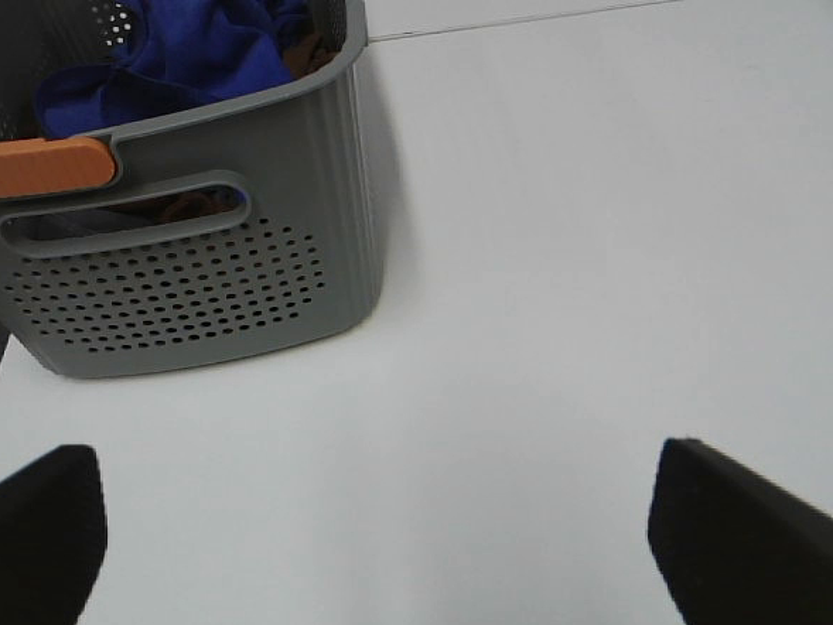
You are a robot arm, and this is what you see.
Query: Operator check: the orange handle seen at (20, 168) left or right of TCP?
1) right 2) left
Result: 2
Query: Does aligning the hand with the grey perforated basket seen at (181, 282) involve moving right?
1) No 2) Yes
Result: 1
Query: What's the along-axis gap between the gripper tips and the orange handle seen at (20, 168)?
1) 0.59m 2) 0.35m 3) 0.21m
Result: 3
Query: How far must I push the gripper forward so the fingertips line up with the grey perforated basket seen at (181, 282)?
1) 0.44m 2) 1.26m 3) 0.26m 4) 0.75m
Result: 3
